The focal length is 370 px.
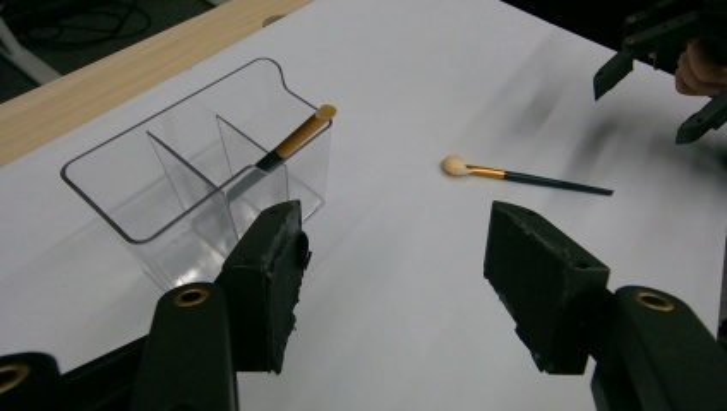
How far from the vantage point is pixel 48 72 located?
124.8cm

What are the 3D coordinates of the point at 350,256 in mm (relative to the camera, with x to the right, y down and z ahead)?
(-10, 37, 274)

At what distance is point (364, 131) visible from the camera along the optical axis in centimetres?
34.8

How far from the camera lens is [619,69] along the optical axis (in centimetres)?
30.0

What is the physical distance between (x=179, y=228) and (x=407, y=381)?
0.16 metres

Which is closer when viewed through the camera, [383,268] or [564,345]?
[564,345]

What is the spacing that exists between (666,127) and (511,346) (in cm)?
33.7

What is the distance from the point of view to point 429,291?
26.6cm

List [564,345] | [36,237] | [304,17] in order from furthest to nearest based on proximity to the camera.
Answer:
1. [304,17]
2. [36,237]
3. [564,345]

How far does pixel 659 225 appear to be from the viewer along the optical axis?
0.33 m

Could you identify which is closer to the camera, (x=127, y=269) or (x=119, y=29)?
(x=127, y=269)

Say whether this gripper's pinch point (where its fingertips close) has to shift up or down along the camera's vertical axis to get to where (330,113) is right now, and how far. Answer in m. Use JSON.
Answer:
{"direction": "up", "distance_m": 0.051}

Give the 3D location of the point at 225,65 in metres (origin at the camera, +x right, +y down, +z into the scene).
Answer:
(-0.141, -0.143, 0.377)

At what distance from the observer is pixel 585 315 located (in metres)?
0.07

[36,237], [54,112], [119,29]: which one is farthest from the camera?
[119,29]

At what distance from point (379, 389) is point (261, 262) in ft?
0.61

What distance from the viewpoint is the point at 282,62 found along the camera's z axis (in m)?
0.39

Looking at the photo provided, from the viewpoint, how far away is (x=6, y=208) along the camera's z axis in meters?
0.26

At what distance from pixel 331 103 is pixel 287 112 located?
12.1 cm

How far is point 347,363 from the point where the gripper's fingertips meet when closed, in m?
0.15

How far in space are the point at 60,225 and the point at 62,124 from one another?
13.4 cm

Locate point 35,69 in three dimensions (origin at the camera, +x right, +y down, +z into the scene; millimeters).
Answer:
(-1112, -462, 1251)

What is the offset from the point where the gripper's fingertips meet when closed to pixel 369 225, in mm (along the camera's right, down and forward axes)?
(-5, 8, 177)

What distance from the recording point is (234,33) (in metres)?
0.45

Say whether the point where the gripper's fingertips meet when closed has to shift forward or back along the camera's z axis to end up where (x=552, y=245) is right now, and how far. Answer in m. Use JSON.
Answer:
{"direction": "back", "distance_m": 0.037}

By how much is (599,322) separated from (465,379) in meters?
0.19

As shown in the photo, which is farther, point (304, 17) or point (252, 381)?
point (304, 17)
